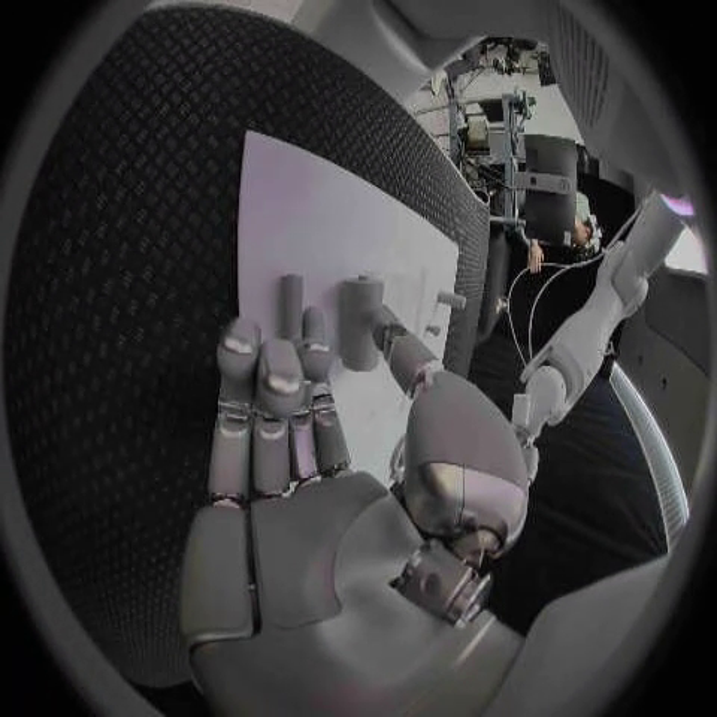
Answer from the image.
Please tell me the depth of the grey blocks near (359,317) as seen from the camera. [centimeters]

16.0 centimeters

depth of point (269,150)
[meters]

0.092 meters

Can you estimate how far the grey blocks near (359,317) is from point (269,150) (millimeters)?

117 millimeters

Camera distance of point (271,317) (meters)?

0.124 meters

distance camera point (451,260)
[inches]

12.7 inches

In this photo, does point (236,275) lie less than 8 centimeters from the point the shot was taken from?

no

